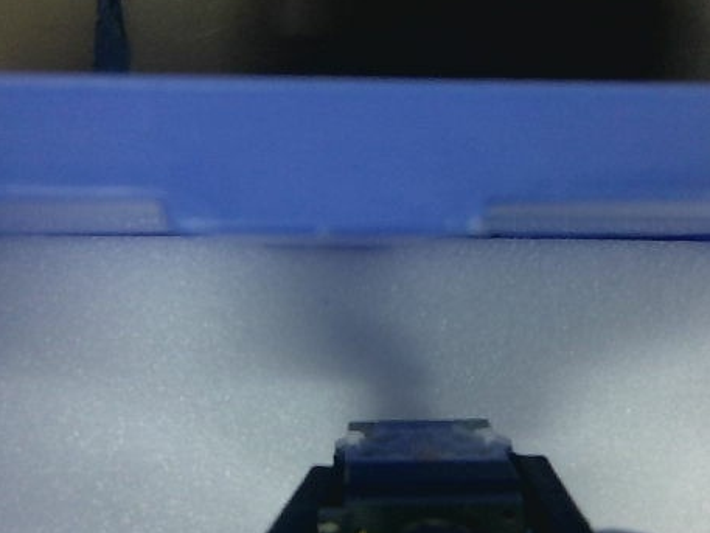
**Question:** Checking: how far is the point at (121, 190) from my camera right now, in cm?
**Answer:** Somewhere near 6.9 centimeters.

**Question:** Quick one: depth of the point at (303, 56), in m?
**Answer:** The camera is 0.205 meters from the point at (303, 56).

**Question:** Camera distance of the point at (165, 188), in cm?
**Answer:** About 6.9 centimeters from the camera.

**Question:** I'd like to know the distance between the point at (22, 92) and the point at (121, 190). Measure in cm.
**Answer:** My estimate is 1.3 centimeters.

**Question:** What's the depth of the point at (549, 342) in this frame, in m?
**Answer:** 0.180 meters.

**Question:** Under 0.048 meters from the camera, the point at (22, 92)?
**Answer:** no

